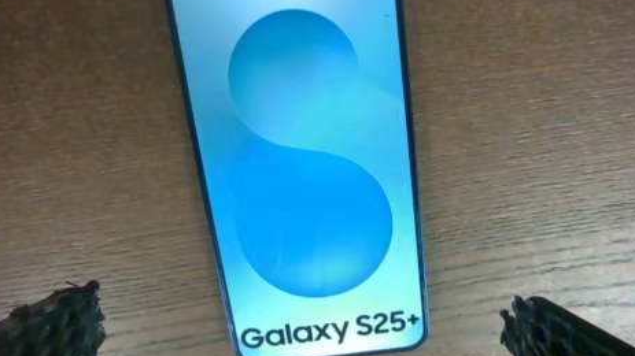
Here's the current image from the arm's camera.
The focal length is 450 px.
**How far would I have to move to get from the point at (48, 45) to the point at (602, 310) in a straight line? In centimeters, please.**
23.7 centimeters

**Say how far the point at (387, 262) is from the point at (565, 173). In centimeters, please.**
7.6 centimeters

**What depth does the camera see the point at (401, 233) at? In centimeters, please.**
16.5 centimeters

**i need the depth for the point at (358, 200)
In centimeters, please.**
16.1 centimeters

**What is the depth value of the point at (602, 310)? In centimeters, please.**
18.4 centimeters

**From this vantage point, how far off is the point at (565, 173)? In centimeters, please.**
17.0 centimeters

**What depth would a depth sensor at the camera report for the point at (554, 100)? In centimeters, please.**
16.3 centimeters

